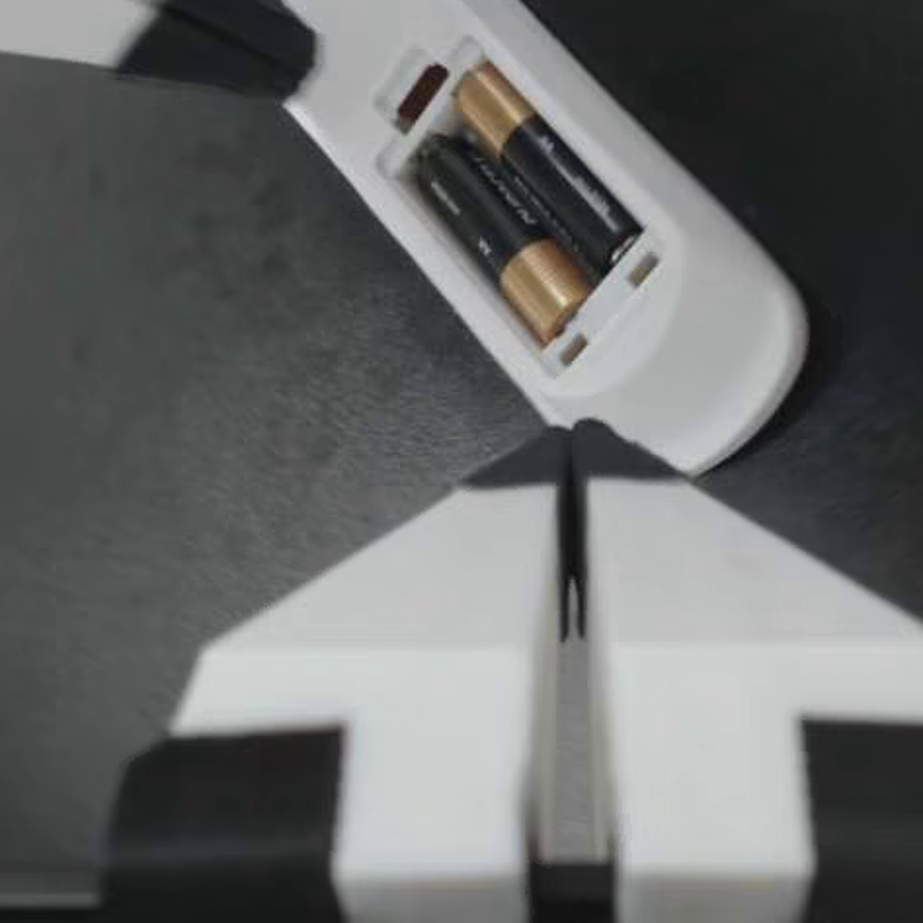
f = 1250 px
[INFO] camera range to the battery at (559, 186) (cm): 23.0
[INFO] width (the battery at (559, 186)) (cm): 1.3
